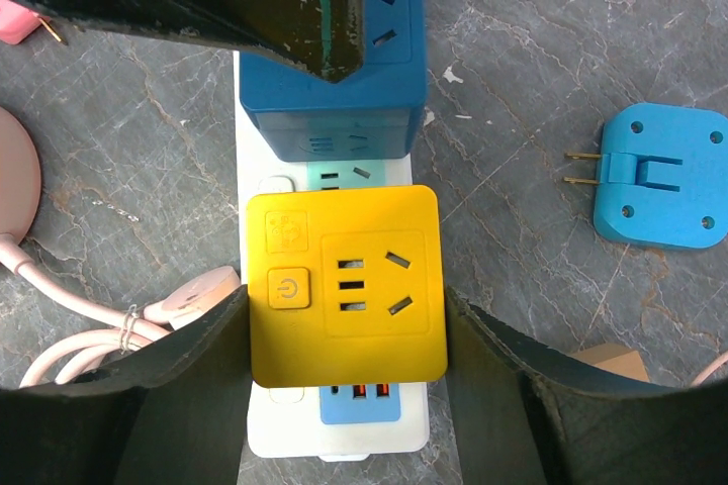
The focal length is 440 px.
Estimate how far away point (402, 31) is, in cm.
13.6
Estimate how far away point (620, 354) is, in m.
0.19
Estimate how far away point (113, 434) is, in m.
0.06
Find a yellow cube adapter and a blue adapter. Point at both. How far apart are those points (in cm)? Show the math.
Yellow cube adapter: pixel (343, 245), depth ≈ 13.1 cm
Blue adapter: pixel (667, 159), depth ≈ 20.0 cm
Offset across the image ≈ 15.3 cm
Depth offset = 20.0 - 13.1 = 6.9 cm
Straight-line distance = sqrt(offset across the image^2 + depth offset^2) = sqrt(15.3^2 + 6.9^2) = 16.8 cm
